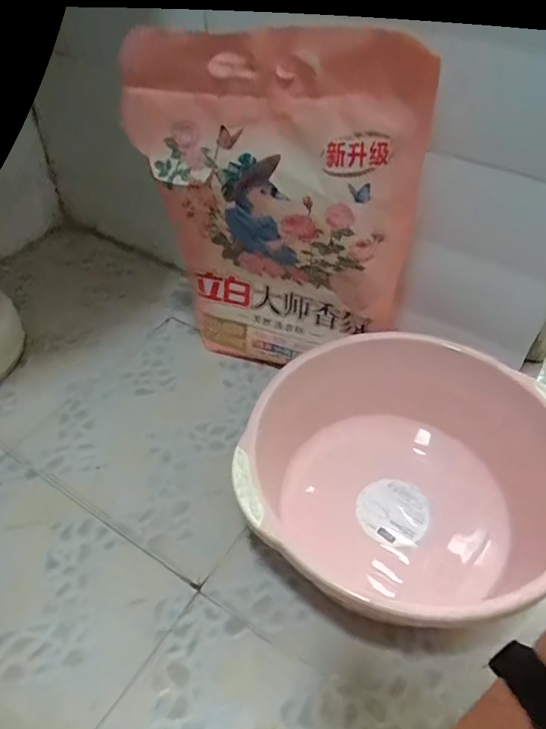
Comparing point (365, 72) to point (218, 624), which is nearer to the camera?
point (365, 72)

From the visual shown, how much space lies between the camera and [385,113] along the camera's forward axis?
450 mm

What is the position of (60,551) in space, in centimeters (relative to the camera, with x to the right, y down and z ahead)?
(-23.0, 20.2, 56.1)

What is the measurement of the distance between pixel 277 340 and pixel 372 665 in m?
0.392

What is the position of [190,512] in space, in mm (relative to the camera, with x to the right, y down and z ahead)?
(-89, 159, 557)

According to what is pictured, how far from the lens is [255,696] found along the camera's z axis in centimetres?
45.9

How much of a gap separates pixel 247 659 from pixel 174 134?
50.9 cm

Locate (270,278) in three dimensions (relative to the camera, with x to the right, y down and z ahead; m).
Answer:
(-0.003, -0.108, 0.656)

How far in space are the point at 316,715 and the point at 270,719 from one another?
0.132ft

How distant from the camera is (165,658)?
48.3cm

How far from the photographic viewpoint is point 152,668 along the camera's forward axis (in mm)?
482

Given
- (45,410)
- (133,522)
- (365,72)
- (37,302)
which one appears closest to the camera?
(365,72)

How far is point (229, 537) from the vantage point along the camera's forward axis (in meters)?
0.540

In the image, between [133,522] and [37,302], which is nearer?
[133,522]

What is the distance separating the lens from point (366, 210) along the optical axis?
0.514 metres

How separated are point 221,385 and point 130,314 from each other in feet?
0.808

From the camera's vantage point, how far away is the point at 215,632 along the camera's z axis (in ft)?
1.626

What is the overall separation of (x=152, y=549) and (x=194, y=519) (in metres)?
0.053

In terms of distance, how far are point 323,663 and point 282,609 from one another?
0.197ft

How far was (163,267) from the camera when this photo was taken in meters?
0.927

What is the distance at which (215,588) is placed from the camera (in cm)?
52.1

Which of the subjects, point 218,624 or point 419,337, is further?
point 419,337

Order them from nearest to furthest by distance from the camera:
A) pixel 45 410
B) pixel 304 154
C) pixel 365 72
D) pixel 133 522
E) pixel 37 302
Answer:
1. pixel 365 72
2. pixel 304 154
3. pixel 133 522
4. pixel 45 410
5. pixel 37 302
